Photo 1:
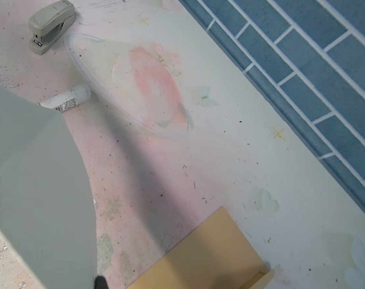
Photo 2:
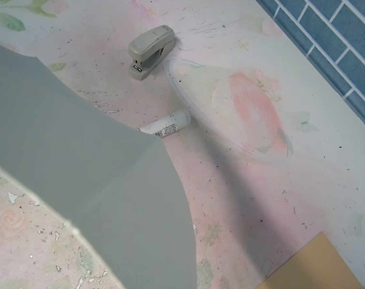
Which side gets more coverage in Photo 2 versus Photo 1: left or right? left
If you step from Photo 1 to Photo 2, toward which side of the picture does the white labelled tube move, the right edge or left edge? right edge
